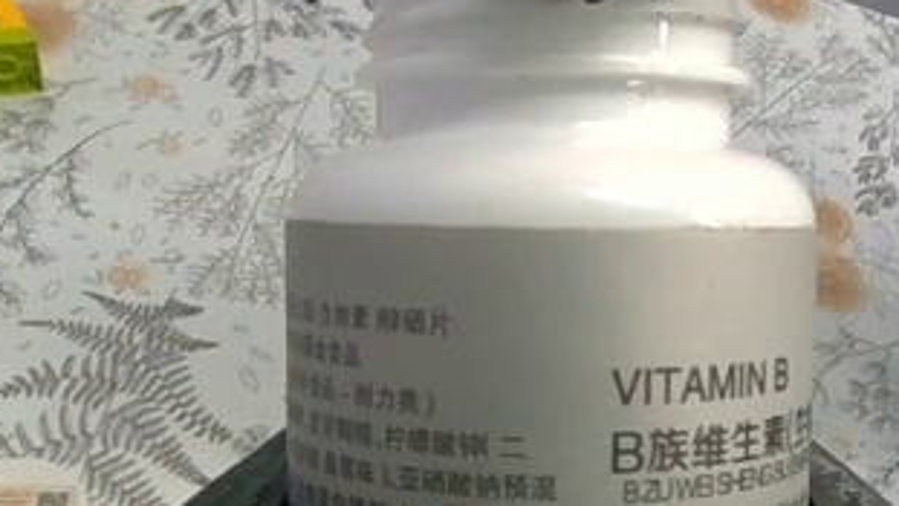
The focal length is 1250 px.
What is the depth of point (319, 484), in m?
0.108
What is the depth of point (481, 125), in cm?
10.3
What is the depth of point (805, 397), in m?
0.113
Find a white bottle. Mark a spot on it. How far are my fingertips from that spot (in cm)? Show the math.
Where the fingertips would meet: pixel (545, 459), depth ≈ 14.9 cm
White bottle: pixel (553, 258), depth ≈ 9.7 cm
Forward = object depth − fingertip depth = 9.7 − 14.9 = -5.2 cm
Right of the fingertips ≈ 0.1 cm
Down from the fingertips ≈ -2.2 cm
Total distance = √(forward² + right² + down²) = √((-5.2)² + 0.1² + (-2.2)²) = 5.6 cm
